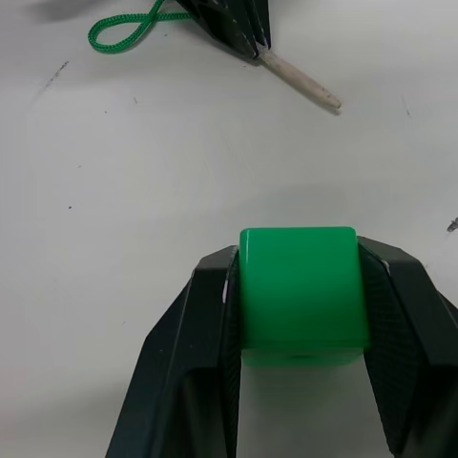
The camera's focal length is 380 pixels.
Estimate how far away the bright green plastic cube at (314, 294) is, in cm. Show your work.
True size ≈ 2.6 cm
Edge pixels: (242, 298), (363, 292)
Size in the image = √((363 − 242)² + (298 − 292)²) = 121 px
Distance = focal length × true size ÷ size in the image = 380 × 2.6 ÷ 121 = 8.2 cm
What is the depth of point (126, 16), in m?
0.160
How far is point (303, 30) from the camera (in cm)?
15.9
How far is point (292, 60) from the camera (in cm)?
15.1
